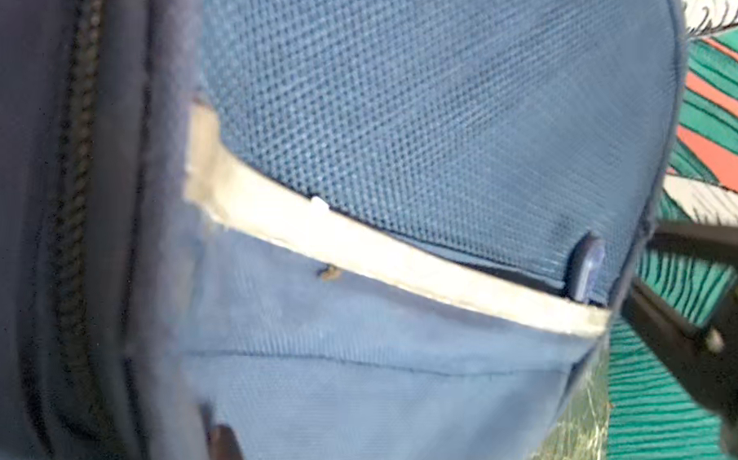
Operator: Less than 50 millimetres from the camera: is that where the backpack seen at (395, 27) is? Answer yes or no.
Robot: No
